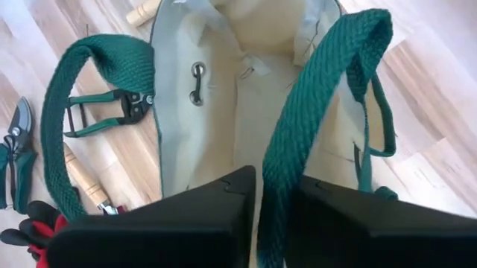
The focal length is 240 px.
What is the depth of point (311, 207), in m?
0.063
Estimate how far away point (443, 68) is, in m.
0.208
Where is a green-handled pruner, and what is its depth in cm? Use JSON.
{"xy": [17, 152], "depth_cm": 34.1}
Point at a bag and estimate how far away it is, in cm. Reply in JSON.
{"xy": [262, 84], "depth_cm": 24.3}
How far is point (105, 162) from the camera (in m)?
0.315
